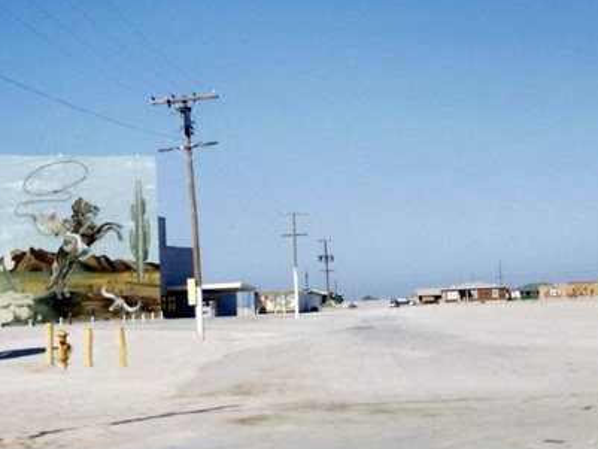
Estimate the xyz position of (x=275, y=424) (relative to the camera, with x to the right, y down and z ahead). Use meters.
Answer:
(-0.33, 2.75, 12.27)

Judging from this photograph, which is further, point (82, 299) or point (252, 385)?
point (82, 299)

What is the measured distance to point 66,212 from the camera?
70.3 m

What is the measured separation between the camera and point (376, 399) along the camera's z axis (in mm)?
14639

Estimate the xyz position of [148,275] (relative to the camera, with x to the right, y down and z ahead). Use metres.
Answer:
(-12.37, 4.16, 73.52)

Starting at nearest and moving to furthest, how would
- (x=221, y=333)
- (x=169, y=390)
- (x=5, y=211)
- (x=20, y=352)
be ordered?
(x=169, y=390)
(x=20, y=352)
(x=221, y=333)
(x=5, y=211)

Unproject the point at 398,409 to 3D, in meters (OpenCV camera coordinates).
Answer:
(1.48, 2.74, 13.16)

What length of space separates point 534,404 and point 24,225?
61863 mm

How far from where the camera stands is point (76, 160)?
234 ft

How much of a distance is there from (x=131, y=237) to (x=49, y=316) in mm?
8793

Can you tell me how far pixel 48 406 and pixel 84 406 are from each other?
1.96ft

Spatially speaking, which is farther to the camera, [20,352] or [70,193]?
[70,193]

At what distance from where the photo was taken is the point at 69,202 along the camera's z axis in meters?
70.6

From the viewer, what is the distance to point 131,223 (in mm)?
71976

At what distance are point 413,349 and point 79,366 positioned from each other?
9.60m

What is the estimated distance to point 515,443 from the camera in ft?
32.3

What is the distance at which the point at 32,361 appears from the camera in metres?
24.8

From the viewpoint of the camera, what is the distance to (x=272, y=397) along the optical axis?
15.5 metres

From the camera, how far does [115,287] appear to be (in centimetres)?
7232

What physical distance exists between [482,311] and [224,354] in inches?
1928

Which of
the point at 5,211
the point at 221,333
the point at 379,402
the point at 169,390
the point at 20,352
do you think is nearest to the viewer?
the point at 379,402

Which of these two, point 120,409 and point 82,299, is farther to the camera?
point 82,299

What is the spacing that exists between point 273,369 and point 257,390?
14.5 ft
